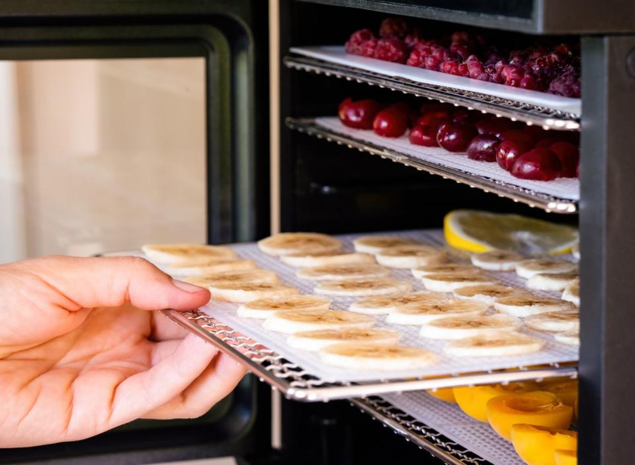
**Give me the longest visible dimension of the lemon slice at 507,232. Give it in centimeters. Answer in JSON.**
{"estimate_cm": 7.1}

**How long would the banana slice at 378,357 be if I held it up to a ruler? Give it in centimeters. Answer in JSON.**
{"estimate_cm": 4.6}

